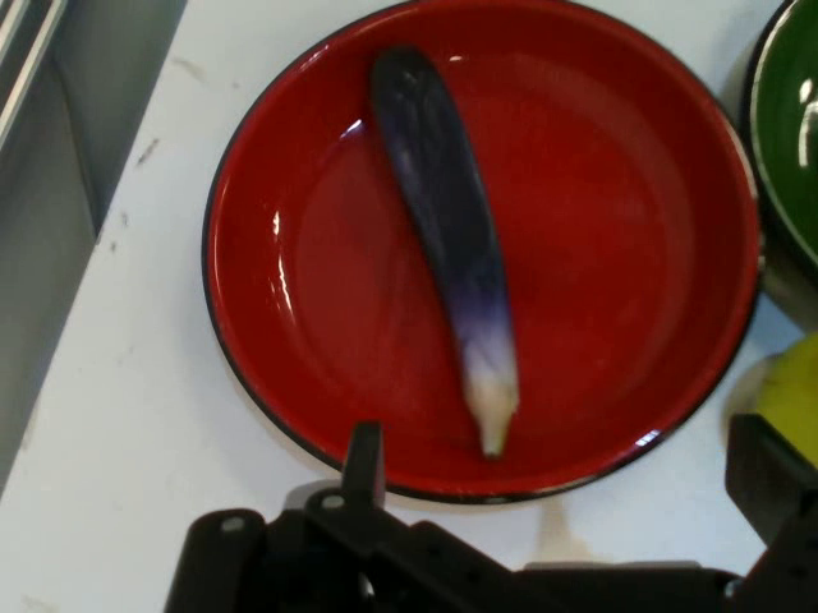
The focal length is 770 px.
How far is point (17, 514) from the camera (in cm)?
36.3
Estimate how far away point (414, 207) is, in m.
0.348
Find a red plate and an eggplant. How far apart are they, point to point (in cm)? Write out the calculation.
Red plate: pixel (614, 192), depth ≈ 37.2 cm
Eggplant: pixel (447, 230), depth ≈ 33.9 cm
Difference across the image ≈ 8.4 cm
Depth difference = 37.2 - 33.9 = 3.3 cm
Distance = √(difference across the image² + depth difference²) = √(8.4² + 3.3²) = 9.0 cm
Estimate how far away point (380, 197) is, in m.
0.389
